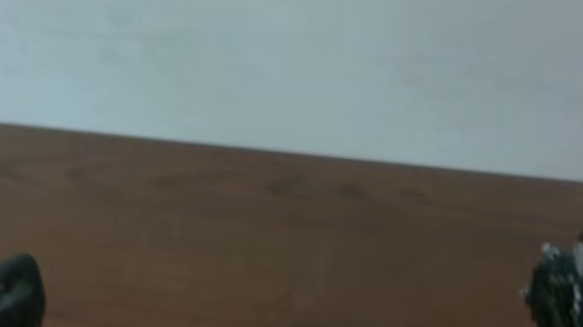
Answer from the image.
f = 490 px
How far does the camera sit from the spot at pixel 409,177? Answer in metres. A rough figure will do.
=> 0.64 metres.
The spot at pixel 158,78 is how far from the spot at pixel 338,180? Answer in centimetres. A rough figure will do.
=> 27 centimetres.
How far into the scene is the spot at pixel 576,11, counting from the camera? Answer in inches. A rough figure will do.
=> 23 inches.
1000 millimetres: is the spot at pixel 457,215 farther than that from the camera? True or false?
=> False.
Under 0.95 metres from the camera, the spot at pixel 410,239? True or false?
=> True.
